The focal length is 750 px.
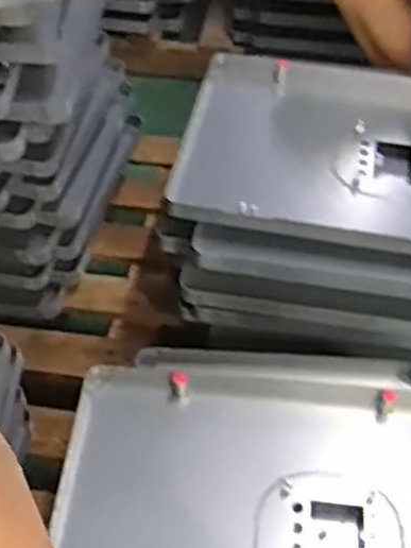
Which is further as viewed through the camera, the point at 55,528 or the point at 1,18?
the point at 1,18

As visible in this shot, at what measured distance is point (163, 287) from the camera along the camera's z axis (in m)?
1.270

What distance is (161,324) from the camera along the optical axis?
1218 mm

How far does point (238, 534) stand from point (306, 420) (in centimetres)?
15.3

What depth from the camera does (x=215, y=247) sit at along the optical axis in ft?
3.184

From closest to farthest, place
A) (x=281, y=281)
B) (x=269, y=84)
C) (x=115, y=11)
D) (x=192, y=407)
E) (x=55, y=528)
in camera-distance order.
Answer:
(x=55, y=528) < (x=192, y=407) < (x=281, y=281) < (x=269, y=84) < (x=115, y=11)

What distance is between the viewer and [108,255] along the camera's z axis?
129.8 centimetres

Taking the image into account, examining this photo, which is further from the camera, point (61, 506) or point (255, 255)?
point (255, 255)

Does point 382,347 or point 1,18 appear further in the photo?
point 382,347

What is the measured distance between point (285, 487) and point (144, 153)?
0.834 m

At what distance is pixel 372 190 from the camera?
40.71 inches

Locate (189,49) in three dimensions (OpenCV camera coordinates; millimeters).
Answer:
(-36, -515, 1751)

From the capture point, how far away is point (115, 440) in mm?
853

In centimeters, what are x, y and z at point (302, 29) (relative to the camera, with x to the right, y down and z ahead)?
(21.2, -53.6, 167.0)

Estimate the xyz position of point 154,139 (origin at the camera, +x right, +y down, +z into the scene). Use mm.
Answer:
(-101, -265, 1502)

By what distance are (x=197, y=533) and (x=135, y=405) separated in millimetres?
164

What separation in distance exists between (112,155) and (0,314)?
337 millimetres

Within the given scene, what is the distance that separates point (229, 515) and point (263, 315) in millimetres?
297

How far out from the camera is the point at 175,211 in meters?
0.981

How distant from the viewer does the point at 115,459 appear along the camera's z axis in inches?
33.15

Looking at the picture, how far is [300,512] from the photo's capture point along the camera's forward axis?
788 millimetres

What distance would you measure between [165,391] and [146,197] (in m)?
0.600

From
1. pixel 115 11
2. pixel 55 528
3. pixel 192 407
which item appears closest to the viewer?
pixel 55 528
